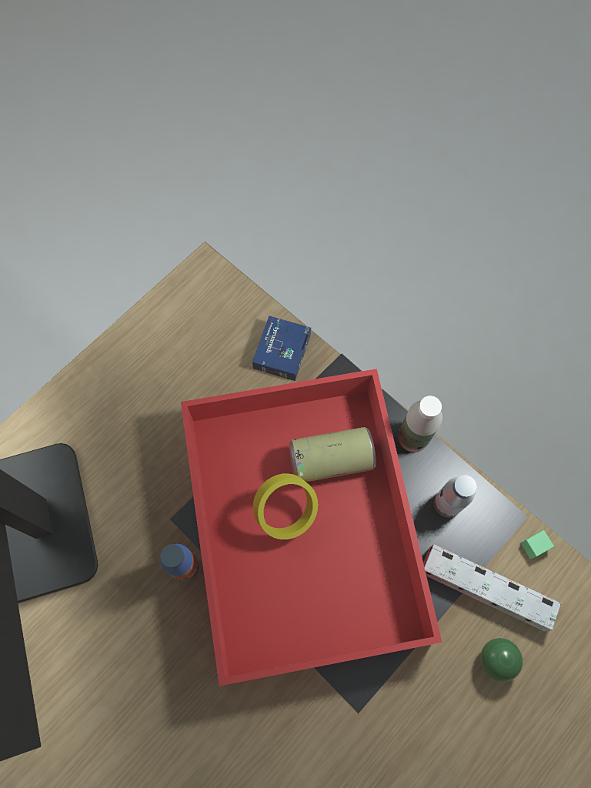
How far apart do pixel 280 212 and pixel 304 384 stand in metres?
1.300

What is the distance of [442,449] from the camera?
1129mm

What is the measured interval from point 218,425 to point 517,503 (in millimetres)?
478

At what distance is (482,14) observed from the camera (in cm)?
254.8

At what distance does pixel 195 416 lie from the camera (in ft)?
3.680

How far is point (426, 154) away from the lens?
2.340 meters

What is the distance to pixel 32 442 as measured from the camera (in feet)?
3.709

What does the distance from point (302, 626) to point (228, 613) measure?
0.354 ft

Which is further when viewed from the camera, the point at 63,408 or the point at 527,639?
the point at 63,408

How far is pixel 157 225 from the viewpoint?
2.241 m

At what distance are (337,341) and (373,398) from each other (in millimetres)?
1006

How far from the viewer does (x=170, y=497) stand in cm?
110.1

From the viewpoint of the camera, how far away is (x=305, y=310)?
84.37 inches

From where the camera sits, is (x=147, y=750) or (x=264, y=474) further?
(x=264, y=474)

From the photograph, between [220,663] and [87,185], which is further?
[87,185]

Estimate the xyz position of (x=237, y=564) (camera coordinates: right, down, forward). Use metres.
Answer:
(-0.086, 0.252, 1.064)

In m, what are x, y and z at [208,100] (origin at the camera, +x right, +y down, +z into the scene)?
(-0.290, -0.983, 2.411)
